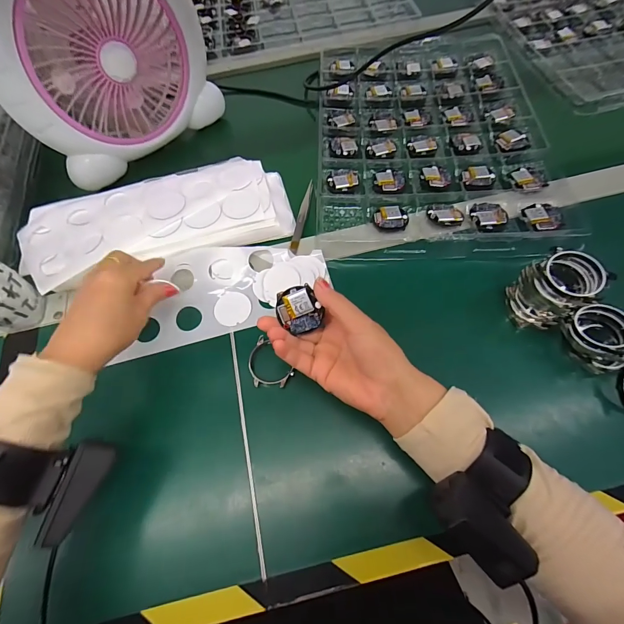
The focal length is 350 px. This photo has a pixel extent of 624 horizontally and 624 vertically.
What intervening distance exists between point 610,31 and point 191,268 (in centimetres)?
77.7

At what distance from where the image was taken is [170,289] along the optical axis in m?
0.342

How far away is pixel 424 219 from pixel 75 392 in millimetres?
385

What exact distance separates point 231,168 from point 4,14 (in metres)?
0.251

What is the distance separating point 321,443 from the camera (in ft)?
1.052

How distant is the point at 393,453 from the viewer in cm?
30.5

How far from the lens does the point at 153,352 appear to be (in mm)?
368

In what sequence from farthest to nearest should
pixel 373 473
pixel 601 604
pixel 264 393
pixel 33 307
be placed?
pixel 33 307
pixel 264 393
pixel 373 473
pixel 601 604

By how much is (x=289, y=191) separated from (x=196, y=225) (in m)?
0.173

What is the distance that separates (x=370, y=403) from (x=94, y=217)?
15.03 inches

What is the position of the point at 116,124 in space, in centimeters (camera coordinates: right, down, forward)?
(-25.5, -24.4, 45.1)

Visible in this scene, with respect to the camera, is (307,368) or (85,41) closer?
(307,368)

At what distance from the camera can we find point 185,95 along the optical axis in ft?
1.613

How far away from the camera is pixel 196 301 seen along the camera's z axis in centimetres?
38.9

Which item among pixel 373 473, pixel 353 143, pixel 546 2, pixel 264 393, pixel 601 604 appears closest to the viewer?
pixel 601 604

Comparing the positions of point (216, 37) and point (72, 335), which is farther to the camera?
point (216, 37)

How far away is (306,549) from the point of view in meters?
0.283

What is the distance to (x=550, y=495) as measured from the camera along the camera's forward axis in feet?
0.775

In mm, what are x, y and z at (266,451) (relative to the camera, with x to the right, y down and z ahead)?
(-42, 128, 320)

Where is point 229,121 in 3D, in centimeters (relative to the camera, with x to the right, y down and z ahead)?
(-13.8, -31.7, 57.8)

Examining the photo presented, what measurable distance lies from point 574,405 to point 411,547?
0.698ft

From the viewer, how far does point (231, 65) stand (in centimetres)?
62.7

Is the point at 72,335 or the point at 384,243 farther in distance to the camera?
the point at 384,243
